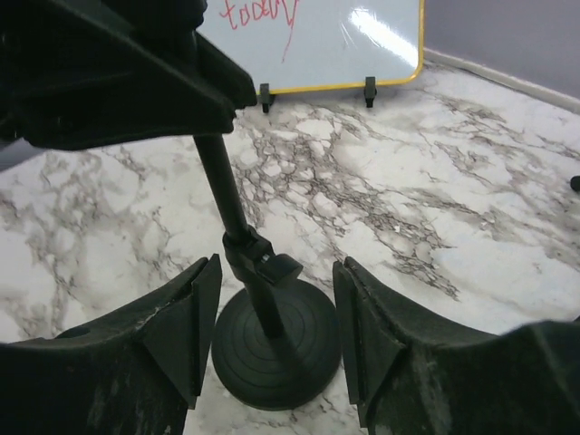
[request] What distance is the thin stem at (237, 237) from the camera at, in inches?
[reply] 7.3
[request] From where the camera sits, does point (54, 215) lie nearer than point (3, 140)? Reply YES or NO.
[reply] NO
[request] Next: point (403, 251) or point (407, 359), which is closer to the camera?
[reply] point (407, 359)
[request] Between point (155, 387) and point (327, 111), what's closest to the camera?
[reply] point (155, 387)
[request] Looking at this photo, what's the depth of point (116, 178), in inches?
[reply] 18.8
